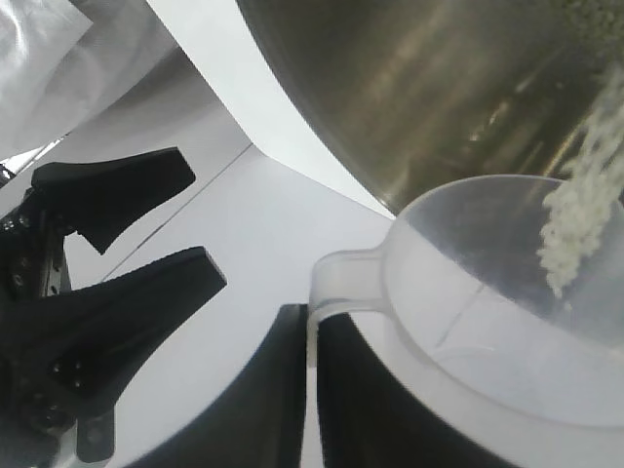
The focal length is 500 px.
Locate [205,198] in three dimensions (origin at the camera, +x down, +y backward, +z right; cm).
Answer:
(-3.4, -75.6, -16.9)

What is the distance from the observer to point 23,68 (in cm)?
82.4

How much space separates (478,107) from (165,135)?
31.51 inches

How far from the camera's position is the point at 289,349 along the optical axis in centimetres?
9.6

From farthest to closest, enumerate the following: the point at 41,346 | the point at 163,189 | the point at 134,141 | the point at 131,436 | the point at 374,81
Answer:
the point at 134,141
the point at 131,436
the point at 163,189
the point at 374,81
the point at 41,346

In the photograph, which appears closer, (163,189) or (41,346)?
(41,346)

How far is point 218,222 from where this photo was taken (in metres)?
0.70

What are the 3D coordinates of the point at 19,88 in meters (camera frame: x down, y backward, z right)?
(-0.219, -0.834, -0.491)

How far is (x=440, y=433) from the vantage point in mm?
69

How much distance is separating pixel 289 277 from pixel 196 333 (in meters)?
0.12

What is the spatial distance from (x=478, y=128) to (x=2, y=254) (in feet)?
0.75

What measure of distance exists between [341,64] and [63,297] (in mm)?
137

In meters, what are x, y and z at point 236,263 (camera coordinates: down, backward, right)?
(0.053, -0.622, -0.101)

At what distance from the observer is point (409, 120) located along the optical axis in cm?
21.8

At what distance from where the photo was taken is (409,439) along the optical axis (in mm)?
67

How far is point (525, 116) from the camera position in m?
0.21

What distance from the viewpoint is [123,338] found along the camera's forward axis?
188 millimetres

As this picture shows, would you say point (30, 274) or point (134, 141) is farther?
point (134, 141)

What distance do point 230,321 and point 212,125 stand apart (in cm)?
44.7

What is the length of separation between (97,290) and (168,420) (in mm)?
370

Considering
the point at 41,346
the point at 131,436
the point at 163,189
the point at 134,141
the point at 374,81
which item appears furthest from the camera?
the point at 134,141

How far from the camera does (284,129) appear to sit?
61.1 centimetres
